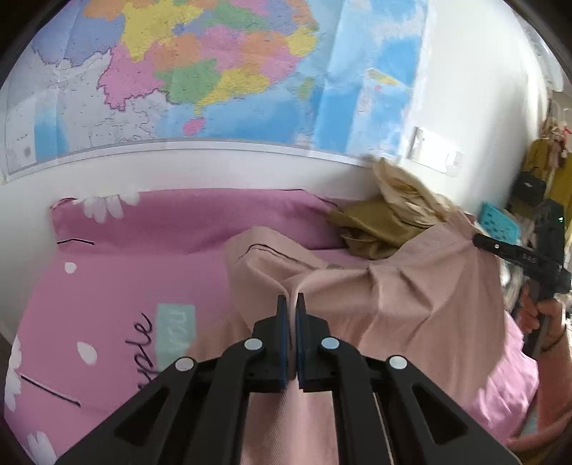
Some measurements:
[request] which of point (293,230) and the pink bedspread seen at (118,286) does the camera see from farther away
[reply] Farther: point (293,230)
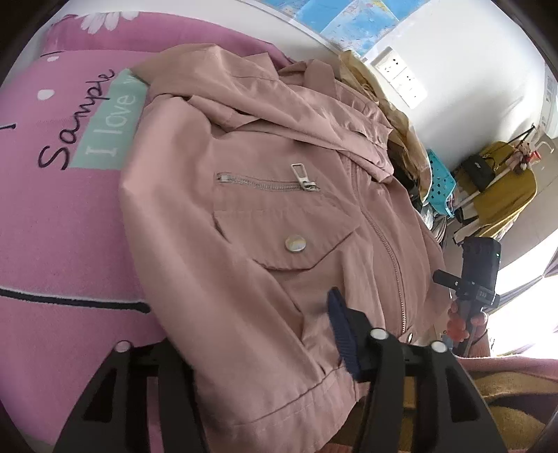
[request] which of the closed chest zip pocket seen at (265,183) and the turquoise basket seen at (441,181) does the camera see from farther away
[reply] Farther: the turquoise basket
